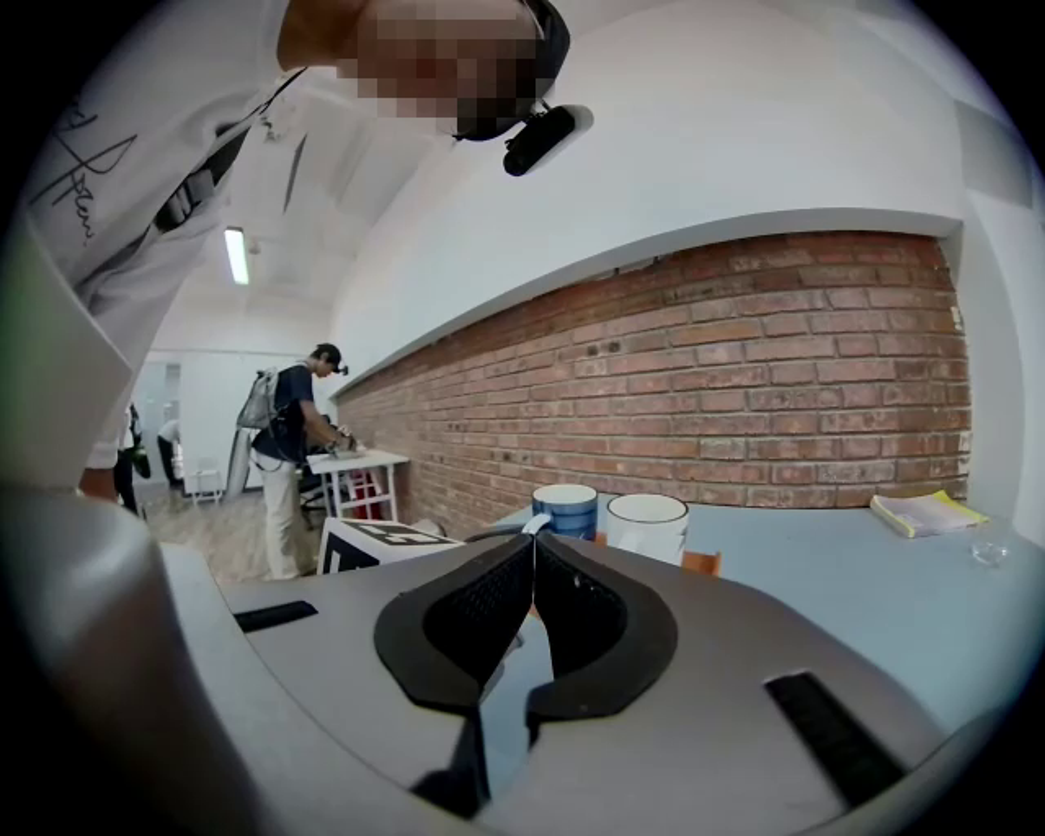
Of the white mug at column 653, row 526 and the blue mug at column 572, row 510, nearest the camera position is the white mug.
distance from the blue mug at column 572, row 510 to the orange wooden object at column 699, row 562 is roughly 17.7cm
